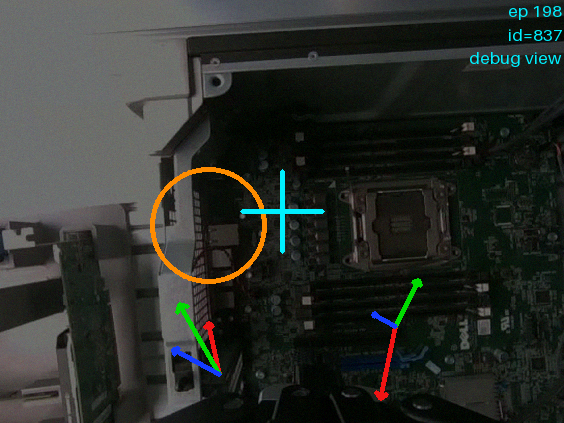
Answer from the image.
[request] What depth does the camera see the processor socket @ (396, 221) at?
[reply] approx. 35.0 centimetres
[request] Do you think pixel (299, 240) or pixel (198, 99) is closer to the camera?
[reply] pixel (198, 99)
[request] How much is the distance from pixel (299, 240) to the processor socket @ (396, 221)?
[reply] approx. 8.6 centimetres
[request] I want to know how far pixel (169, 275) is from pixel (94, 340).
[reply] approx. 16.0 centimetres
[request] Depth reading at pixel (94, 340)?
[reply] approx. 31.5 centimetres
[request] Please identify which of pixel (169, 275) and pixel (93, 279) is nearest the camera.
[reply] pixel (169, 275)
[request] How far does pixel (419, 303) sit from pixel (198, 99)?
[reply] approx. 25.1 centimetres
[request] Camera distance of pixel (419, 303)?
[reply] approx. 34.7 centimetres
